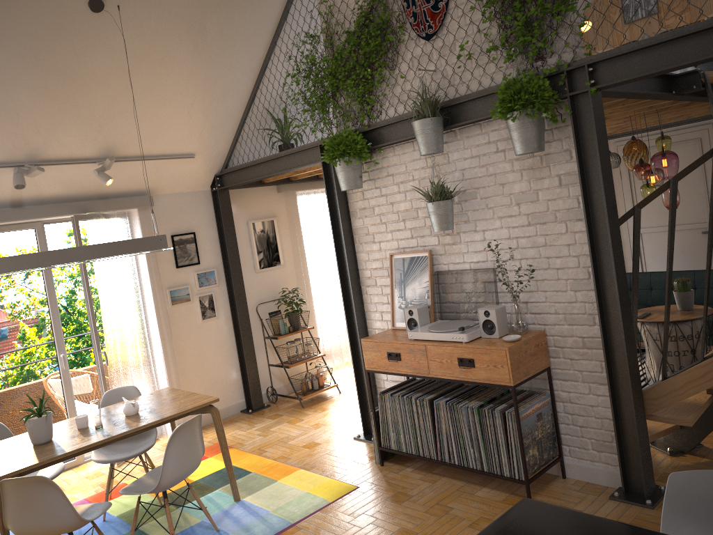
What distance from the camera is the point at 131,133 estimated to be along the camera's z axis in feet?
17.6

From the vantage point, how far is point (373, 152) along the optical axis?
4.82 metres

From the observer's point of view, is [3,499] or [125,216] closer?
[3,499]

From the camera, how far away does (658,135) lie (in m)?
7.74

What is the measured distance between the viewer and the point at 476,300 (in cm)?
426

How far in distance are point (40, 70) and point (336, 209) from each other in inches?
95.7

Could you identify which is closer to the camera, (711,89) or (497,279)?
(497,279)

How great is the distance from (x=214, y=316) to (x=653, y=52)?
4.74 m

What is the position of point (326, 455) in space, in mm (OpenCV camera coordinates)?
(-237, 1719, 4942)

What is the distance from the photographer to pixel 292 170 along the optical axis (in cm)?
547

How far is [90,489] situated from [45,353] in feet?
4.26

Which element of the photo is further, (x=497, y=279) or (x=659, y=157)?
(x=659, y=157)

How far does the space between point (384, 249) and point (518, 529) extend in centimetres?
325

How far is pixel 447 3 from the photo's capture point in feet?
13.5

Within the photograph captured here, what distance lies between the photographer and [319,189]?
7.49 metres

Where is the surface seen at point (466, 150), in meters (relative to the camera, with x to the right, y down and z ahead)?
(0.75, -0.62, 4.18)

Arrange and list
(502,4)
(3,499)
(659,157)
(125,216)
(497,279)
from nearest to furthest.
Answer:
(3,499)
(502,4)
(497,279)
(659,157)
(125,216)

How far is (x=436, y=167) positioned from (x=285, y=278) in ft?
10.4

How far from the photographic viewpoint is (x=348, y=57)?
4814 mm

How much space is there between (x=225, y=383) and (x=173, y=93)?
299 cm

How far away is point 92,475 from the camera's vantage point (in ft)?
17.5

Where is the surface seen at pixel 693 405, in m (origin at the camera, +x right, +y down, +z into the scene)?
(2.03, 0.98, 3.71)

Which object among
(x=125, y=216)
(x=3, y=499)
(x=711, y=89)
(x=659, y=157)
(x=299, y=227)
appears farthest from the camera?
(x=299, y=227)
